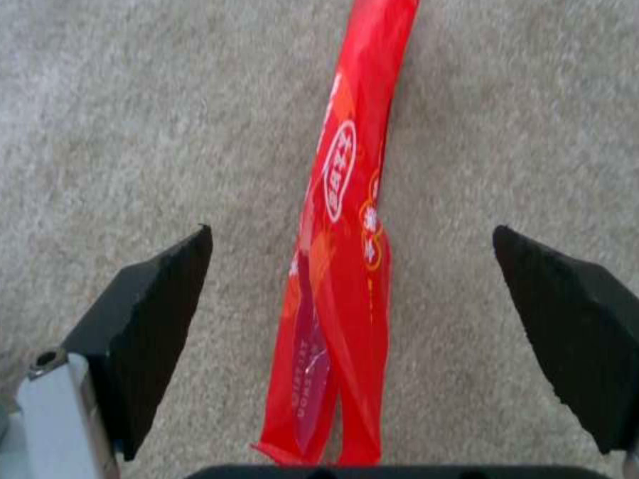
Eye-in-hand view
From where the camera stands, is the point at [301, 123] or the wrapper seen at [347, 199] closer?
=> the wrapper seen at [347, 199]
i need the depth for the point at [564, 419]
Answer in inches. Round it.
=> 6 in
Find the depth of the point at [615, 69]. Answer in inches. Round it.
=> 8 in
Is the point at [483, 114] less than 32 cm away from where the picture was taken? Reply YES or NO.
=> YES
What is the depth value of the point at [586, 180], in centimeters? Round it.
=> 18 cm
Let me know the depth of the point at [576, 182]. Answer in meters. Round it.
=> 0.18 m
